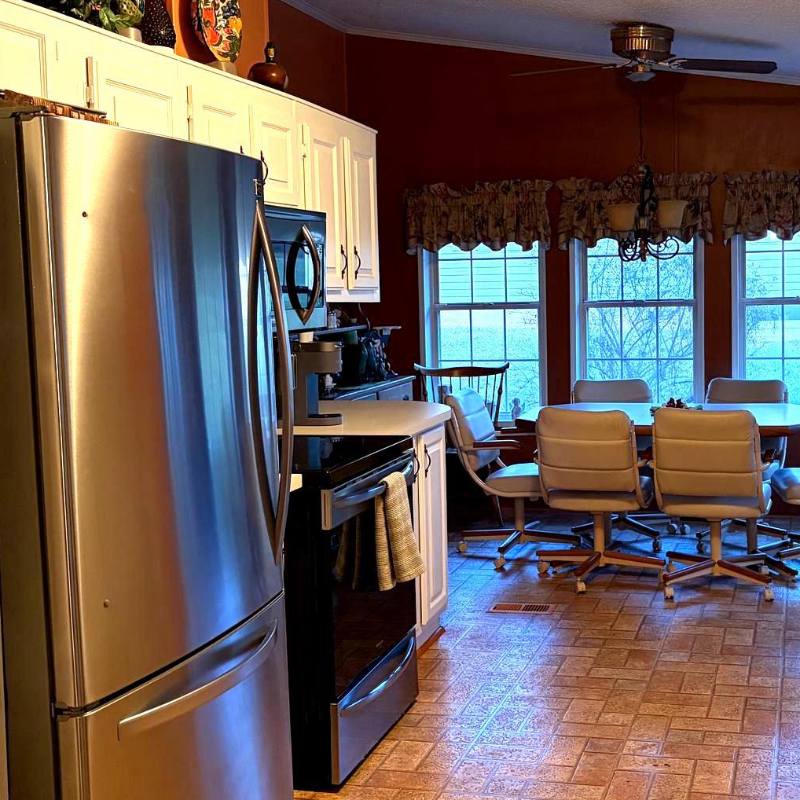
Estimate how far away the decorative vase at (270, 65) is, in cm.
405.2
